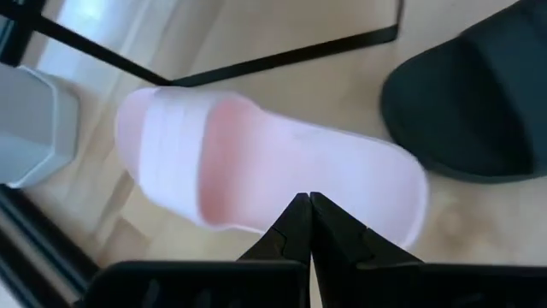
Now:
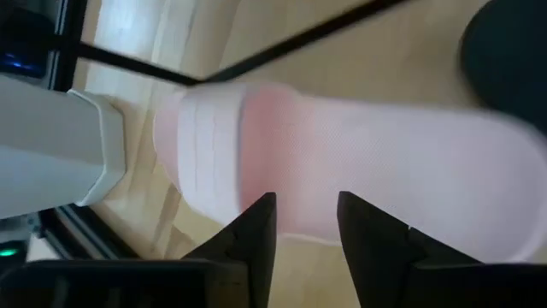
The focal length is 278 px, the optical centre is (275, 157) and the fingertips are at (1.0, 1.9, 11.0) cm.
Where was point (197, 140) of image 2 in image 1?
[163, 135]
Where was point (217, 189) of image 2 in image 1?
[176, 181]
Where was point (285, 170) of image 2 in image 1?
[238, 172]
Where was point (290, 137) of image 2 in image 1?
[245, 143]
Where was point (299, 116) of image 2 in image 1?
[255, 127]
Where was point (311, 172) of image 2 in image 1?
[259, 176]
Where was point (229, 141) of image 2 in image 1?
[196, 140]
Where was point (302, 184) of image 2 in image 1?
[251, 185]
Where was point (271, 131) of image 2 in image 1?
[230, 136]
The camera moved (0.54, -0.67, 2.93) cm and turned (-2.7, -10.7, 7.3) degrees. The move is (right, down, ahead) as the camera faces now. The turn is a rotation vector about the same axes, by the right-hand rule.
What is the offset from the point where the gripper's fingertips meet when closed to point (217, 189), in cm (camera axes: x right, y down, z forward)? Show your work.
In image 1: (176, 181)
Lens distortion: small
With the camera's turn undone = (176, 181) rotated by (2.7, 10.7, -7.3) degrees = (234, 176)
Shift in x = 234 - 217 = 17 px
Pixels from centre = 234 - 275 = -41 px
Depth = (focal length × move right - pixels from centre × move ahead) / shift = (278 × 0.54 - (-41) × 2.93) / 17 = (150.12 - (-120.13)) / 17 = 270.25 / 17 = 15.9 cm
Right of the camera = (x - centre x) × depth / focal length = (217 - 275) × 15.9 / 278 = -3.3 cm
Down from the camera = (y - centre y) × depth / focal length = (189 - 157) × 15.9 / 278 = 1.8 cm
From the fingertips = (right, down, depth) - fingertips = (-3.3, 1.8, 15.9) - (1.0, 1.9, 11.0) = (-4.3, -0.1, 4.9) cm
If I closed now, would that point be between the fingertips? no
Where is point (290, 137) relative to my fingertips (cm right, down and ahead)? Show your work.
In image 1: (245, 143)
Lens distortion: small
With the camera's turn undone = (245, 143) rotated by (2.7, 10.7, -7.3) degrees = (295, 131)
Shift in y = 131 - 137 = -6 px, too small to triangulate
Depth ≈ 18.3 cm
Right of the camera = (x - centre x) × depth / focal length = (290 - 275) × 18.3 / 278 = 1.0 cm
Down from the camera = (y - centre y) × depth / focal length = (137 - 157) × 18.3 / 278 = -1.3 cm
From the fingertips = (right, down, depth) - fingertips = (1.0, -1.3, 18.3) - (1.0, 1.9, 11.0) = (0.0, -3.2, 7.3) cm
If I closed now, would that point be between the fingertips? no
